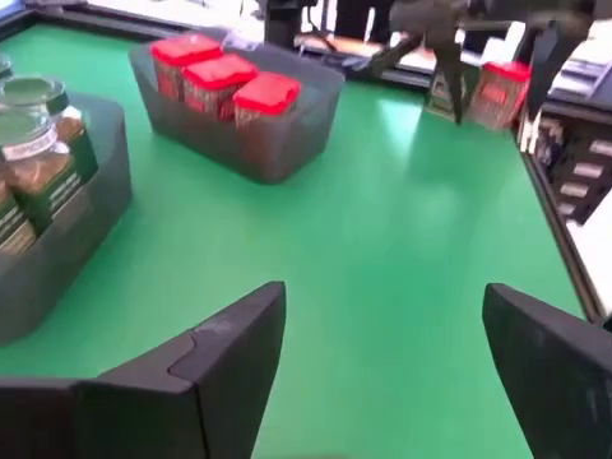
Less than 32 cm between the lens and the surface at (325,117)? No.
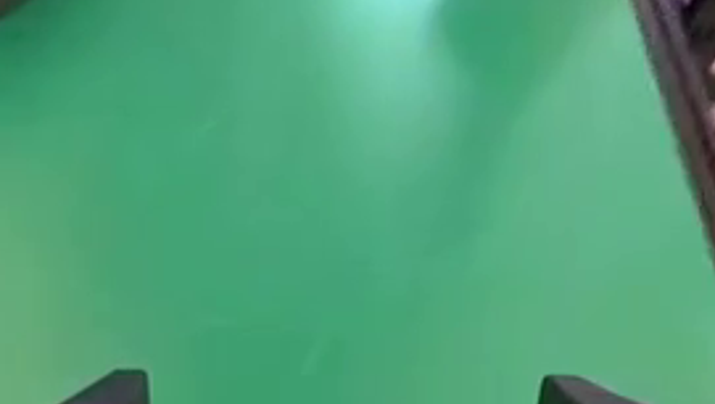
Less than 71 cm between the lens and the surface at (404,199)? Yes.
